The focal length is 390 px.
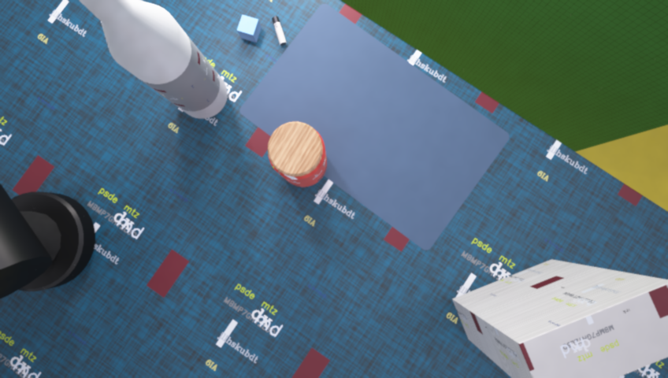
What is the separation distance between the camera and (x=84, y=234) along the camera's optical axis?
553mm

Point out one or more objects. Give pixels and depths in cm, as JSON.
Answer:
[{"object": "battery", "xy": [279, 31], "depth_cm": 59.5}, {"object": "block", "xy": [249, 28], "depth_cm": 58.0}, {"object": "jar", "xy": [298, 153], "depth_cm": 46.0}]

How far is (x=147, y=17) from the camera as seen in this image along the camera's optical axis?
37.7 centimetres

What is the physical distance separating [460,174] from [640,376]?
0.385 meters

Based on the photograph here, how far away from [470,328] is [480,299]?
0.143 feet

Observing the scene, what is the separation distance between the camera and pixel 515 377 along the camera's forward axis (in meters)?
0.412

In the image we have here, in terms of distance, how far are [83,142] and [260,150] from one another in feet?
0.883

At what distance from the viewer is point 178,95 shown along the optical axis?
48.8 centimetres

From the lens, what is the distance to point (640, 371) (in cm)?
56.1

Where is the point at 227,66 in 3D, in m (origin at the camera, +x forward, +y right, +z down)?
(0.601, -0.165, -0.189)

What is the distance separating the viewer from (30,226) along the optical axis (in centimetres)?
49.9

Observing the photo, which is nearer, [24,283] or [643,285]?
[643,285]

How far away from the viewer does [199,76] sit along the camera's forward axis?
48.4 cm

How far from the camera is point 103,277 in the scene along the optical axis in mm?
576

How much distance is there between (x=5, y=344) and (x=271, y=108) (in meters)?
0.521

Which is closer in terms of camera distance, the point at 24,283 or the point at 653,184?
the point at 24,283

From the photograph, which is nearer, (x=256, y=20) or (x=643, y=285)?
(x=643, y=285)

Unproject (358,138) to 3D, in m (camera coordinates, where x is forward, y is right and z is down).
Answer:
(0.591, 0.038, -0.076)
